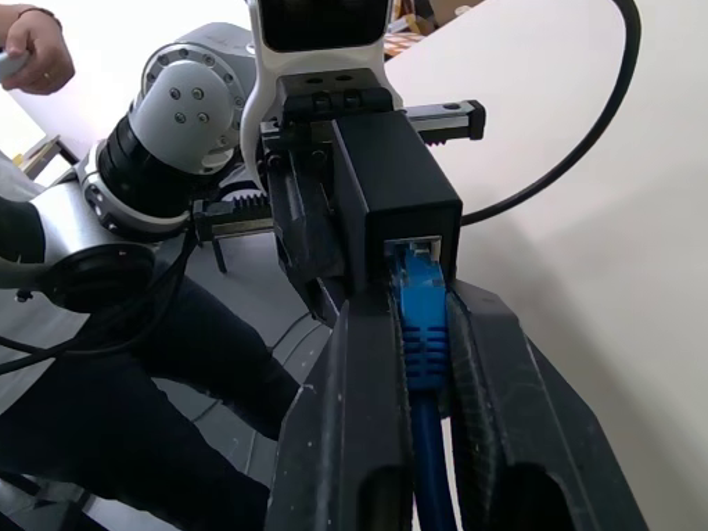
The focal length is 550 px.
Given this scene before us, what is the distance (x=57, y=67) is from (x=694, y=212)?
0.652 meters

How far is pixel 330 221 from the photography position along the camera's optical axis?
0.432 ft

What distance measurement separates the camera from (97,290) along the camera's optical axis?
1.010 feet

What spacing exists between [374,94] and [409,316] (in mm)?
92

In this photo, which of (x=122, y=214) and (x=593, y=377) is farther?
(x=122, y=214)

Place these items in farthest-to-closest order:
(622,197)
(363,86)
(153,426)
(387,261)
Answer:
(153,426)
(622,197)
(363,86)
(387,261)

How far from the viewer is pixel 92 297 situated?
0.311 meters

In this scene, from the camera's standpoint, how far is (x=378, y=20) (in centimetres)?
15.4

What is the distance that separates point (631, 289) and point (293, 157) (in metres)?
0.167

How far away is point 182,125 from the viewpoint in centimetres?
25.1

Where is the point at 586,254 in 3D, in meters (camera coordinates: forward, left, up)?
(0.265, -0.114, 0.005)

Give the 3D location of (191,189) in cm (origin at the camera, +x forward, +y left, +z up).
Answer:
(28.7, 8.5, 4.0)

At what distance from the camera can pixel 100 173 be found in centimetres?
28.1

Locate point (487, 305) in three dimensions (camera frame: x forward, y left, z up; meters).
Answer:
(0.080, -0.020, -0.006)

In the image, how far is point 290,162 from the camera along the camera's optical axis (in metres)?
0.159

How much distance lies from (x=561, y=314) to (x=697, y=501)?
0.308ft

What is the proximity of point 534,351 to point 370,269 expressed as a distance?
0.038 m

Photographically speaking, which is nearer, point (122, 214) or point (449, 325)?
point (449, 325)

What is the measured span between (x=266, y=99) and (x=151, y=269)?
182 mm

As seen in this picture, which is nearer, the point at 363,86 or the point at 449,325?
the point at 449,325

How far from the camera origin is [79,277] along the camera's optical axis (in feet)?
0.970

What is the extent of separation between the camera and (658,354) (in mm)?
212

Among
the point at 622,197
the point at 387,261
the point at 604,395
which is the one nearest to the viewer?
the point at 387,261
